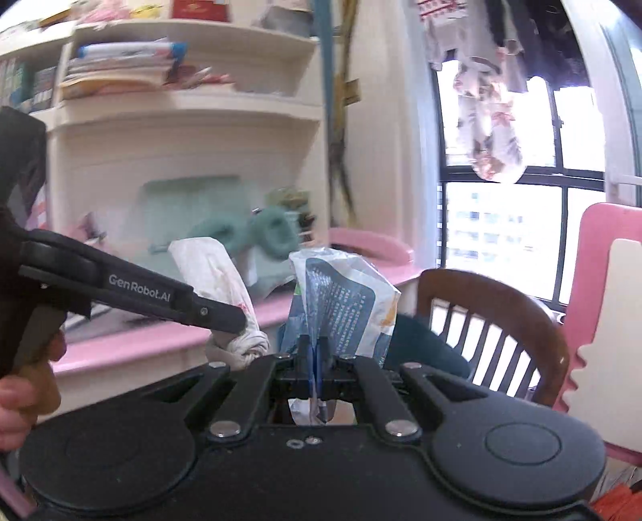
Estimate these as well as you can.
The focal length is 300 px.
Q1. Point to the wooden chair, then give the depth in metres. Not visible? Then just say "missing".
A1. 498,317, 0.453 m

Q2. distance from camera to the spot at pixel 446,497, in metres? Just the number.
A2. 0.037

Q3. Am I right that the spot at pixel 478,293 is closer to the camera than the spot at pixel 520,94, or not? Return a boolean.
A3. True

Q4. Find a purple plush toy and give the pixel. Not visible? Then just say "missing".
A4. missing

